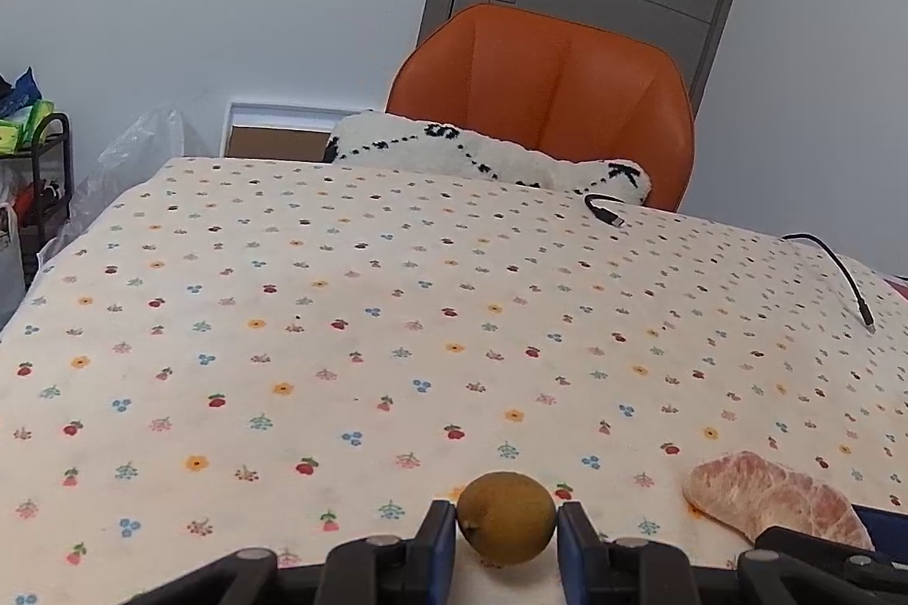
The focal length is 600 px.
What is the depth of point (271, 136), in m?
1.40
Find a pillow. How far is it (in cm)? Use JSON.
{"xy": [482, 156], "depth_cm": 82.1}
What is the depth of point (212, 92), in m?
1.36
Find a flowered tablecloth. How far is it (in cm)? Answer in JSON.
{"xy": [354, 322], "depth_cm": 26.5}
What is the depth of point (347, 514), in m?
0.18
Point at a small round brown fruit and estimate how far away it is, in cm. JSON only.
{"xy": [507, 519], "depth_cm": 15.1}
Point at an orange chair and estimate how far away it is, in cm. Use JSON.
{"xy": [541, 88], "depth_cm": 88.9}
